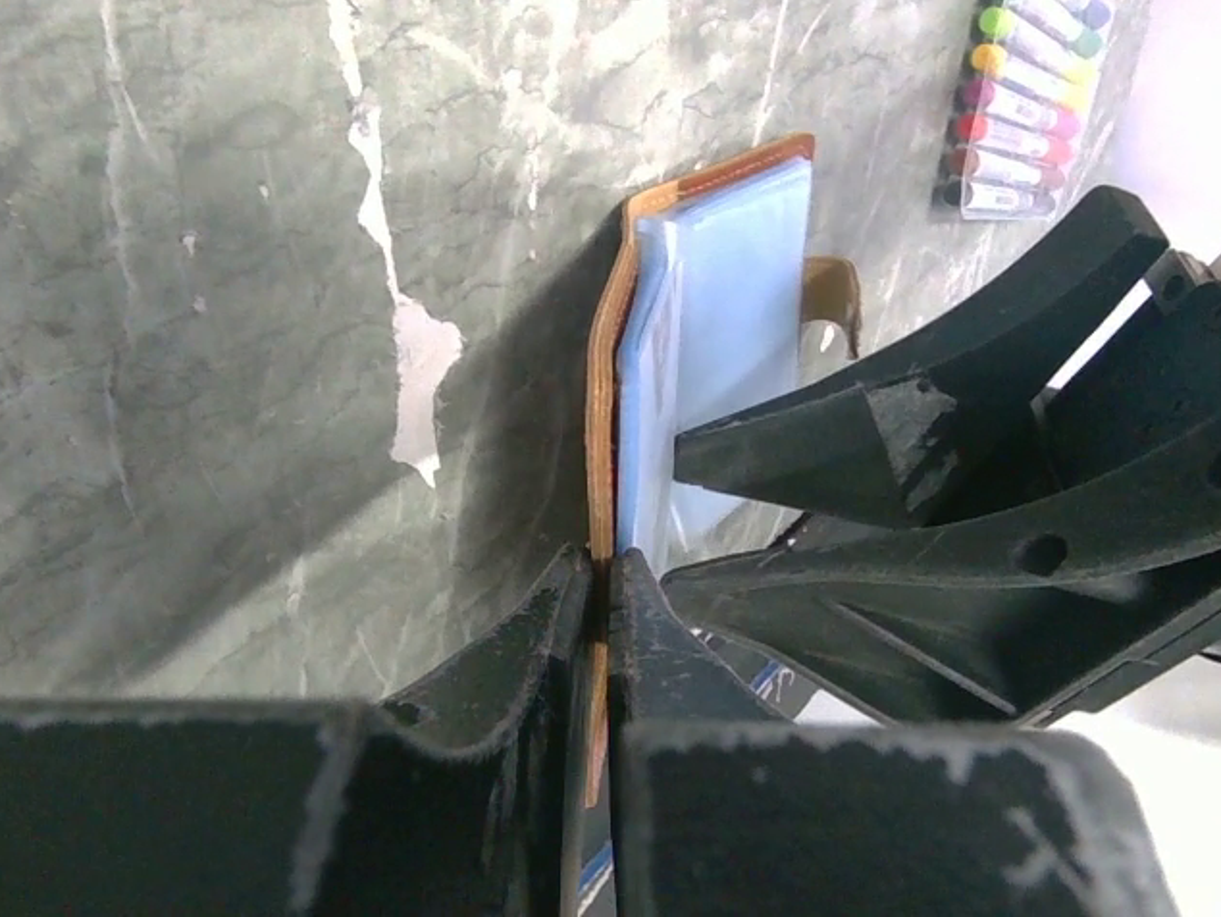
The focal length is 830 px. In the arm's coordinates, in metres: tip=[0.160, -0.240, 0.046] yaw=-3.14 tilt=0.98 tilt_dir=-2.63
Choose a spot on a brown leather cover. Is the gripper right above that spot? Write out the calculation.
Brown leather cover: pixel (831, 305)
Where the gripper would land: (446, 484)
Error right in the image ≈ 0.143 m
Error up in the image ≈ 0.009 m
Image right, in the arm's axes = (cos(yaw), sin(yaw)) = (cos(-3.14), sin(-3.14)) = (-1.000, -0.002)
Image up, in the arm's axes = (-sin(yaw), cos(yaw)) = (0.002, -1.000)
Move = error right * image right + error up * image up = 0.143 * (-1.000, -0.002) + 0.009 * (0.002, -1.000) = (-0.143, -0.009) m
New position = tip + move = (0.160, -0.240) + (-0.143, -0.009) = (0.017, -0.249) m
Length of the move = sqrt((-0.143)^2 + (-0.009)^2) = 0.143 m
Lined up (within 0.02 m)? 0.143 >= 0.02, so no
